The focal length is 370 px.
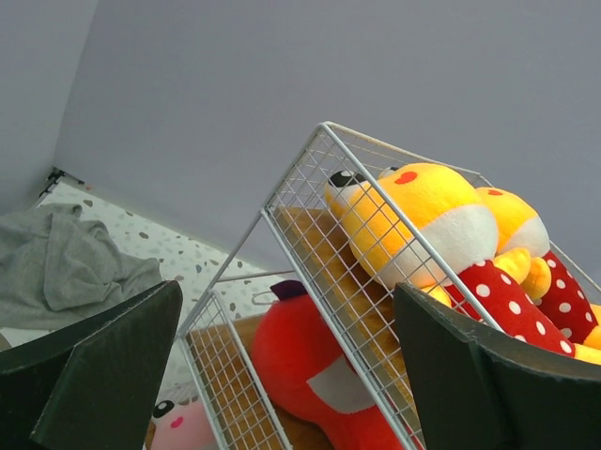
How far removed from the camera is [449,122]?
0.675 metres

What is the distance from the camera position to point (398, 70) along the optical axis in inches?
24.30

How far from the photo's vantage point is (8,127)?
476 millimetres

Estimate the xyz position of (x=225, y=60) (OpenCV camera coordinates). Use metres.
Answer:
(-0.133, -0.277, 0.600)

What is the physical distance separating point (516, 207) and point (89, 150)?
2.343 ft

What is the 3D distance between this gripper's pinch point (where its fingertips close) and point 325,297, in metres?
0.083

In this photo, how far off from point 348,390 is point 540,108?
0.642m

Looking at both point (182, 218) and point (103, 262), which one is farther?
point (182, 218)

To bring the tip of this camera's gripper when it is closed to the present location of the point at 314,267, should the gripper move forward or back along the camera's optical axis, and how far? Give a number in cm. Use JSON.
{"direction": "forward", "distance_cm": 8.6}

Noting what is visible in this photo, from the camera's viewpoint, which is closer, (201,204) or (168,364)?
(168,364)

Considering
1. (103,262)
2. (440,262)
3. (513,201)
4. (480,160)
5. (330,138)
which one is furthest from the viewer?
(480,160)

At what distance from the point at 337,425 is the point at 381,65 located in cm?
54.6

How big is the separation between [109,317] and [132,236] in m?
0.655

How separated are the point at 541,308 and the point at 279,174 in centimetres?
52.8

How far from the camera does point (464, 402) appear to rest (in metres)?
0.083

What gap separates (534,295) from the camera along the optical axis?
11.11 inches

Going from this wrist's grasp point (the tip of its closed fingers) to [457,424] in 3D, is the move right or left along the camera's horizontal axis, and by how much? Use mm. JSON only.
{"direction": "right", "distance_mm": 45}

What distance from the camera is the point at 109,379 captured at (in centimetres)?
9.2

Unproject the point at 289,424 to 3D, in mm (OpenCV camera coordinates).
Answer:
(-15, 173, 320)

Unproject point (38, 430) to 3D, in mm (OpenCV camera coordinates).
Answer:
(-50, 38, 68)

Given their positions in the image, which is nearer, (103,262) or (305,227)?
(305,227)

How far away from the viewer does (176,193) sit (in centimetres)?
75.2

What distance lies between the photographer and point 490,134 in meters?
0.691

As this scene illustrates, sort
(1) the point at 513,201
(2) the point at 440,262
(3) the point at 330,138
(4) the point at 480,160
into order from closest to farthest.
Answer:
1. (2) the point at 440,262
2. (3) the point at 330,138
3. (1) the point at 513,201
4. (4) the point at 480,160

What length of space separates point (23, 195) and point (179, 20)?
401 mm

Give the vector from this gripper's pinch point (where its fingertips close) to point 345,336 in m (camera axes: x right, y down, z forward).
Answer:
(0.031, 0.040, 0.069)

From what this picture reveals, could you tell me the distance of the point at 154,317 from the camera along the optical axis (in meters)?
0.120
